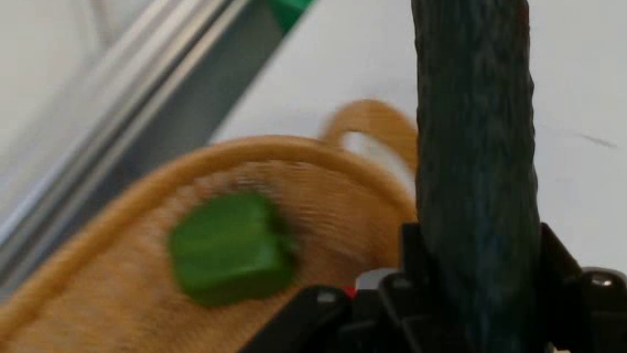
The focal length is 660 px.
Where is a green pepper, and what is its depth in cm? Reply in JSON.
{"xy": [231, 248], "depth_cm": 44.2}
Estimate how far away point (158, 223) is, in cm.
49.0
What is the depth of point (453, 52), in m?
0.146
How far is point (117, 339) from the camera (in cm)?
48.9
